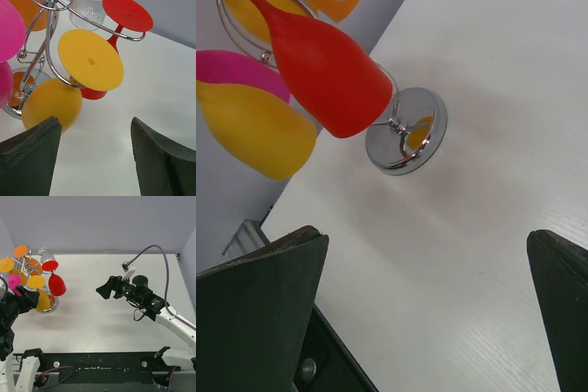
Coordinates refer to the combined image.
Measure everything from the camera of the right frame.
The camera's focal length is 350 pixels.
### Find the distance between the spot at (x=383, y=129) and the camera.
56.6 cm

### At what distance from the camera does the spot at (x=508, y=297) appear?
37.6 cm

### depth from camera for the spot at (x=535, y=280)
13.7 cm

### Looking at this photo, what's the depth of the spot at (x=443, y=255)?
44.7 cm

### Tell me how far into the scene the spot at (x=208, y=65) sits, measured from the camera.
42.5 cm

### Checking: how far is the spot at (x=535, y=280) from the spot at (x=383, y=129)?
45.7 cm

